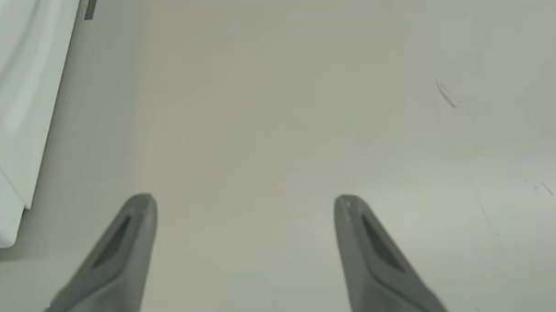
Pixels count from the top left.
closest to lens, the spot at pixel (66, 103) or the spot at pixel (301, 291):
The spot at pixel (301, 291)
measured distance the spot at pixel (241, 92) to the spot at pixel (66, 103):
21 centimeters
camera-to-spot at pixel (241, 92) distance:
54 centimeters
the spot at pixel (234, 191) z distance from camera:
46 centimeters
